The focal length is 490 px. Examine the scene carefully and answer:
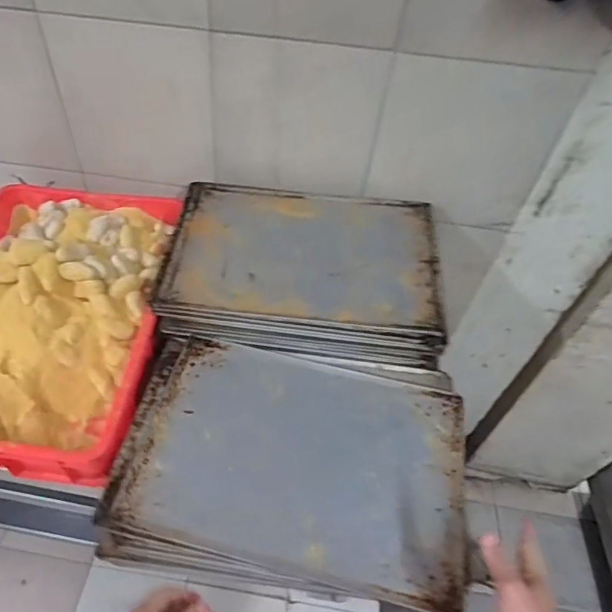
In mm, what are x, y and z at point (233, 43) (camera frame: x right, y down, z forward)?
(-125, -430, 851)

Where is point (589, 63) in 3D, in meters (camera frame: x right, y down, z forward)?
(0.423, -0.361, 0.832)

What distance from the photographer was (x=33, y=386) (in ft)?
2.445

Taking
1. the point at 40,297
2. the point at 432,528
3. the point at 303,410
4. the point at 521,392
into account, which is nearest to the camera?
the point at 432,528

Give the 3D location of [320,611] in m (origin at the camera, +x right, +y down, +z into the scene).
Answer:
(0.040, 0.857, 1.288)

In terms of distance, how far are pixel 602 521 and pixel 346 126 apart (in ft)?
4.561

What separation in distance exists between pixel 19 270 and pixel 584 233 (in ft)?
3.426

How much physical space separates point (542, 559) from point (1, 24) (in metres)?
1.890

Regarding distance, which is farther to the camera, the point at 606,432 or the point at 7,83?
the point at 606,432

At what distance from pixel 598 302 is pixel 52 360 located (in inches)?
42.53

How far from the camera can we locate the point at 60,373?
76.3 cm

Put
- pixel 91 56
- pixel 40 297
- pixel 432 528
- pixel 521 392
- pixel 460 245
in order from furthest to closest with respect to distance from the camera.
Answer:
pixel 521 392
pixel 460 245
pixel 91 56
pixel 40 297
pixel 432 528

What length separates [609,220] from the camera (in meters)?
0.984

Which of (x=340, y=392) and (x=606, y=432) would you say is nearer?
(x=340, y=392)

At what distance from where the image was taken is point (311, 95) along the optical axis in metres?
0.903

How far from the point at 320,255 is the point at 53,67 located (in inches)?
23.54

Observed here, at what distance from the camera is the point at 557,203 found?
3.212ft

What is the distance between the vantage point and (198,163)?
102.4 centimetres

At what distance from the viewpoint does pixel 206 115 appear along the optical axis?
94.8cm

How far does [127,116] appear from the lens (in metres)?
0.974

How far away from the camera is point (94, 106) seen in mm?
958

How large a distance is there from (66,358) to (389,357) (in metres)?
0.532

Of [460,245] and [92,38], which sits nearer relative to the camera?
[92,38]
